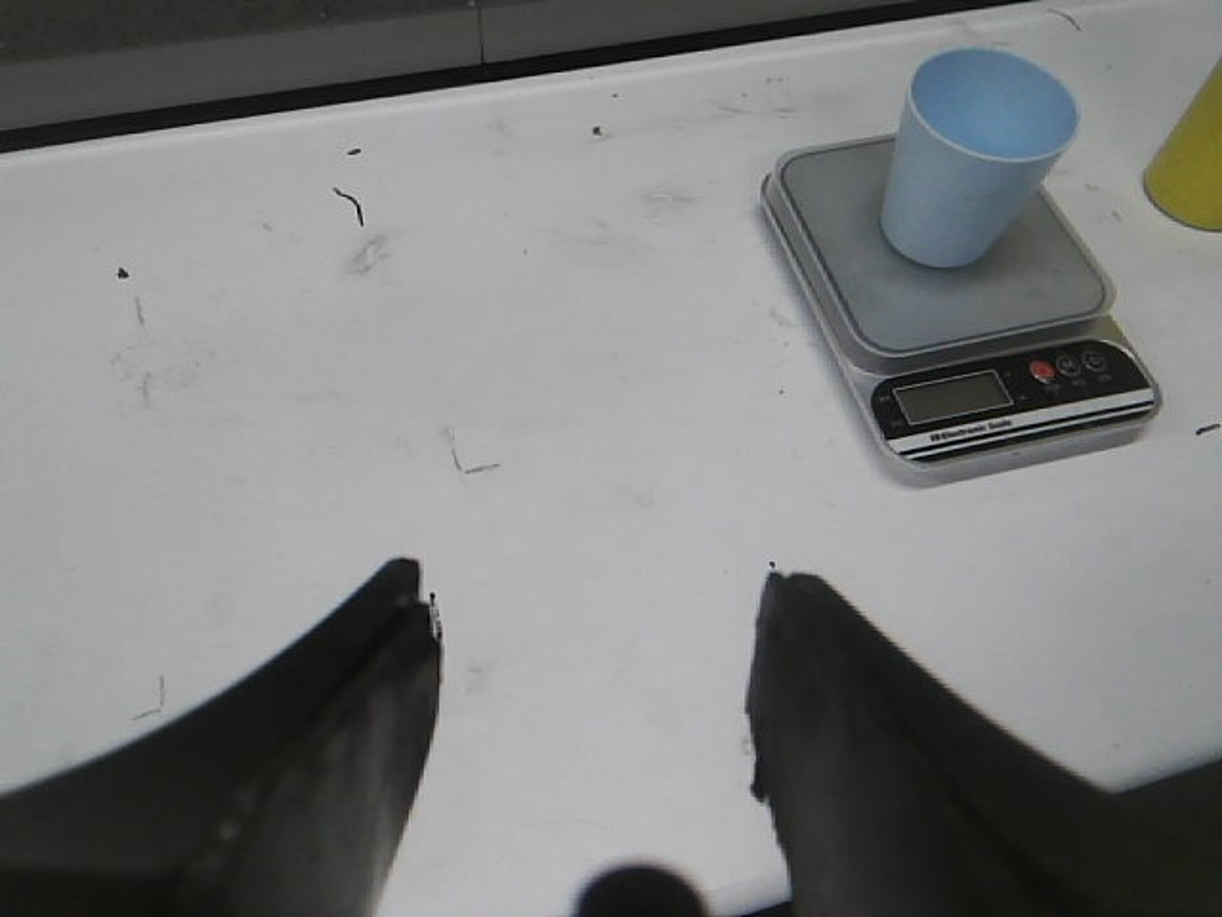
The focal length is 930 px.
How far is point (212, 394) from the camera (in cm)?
46.3
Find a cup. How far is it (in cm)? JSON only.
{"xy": [990, 119], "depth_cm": 45.2}
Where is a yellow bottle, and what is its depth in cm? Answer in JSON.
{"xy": [1186, 170], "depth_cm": 53.0}
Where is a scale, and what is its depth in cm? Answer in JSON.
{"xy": [995, 363], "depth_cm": 46.4}
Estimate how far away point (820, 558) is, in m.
0.427
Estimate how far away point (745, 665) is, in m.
0.399
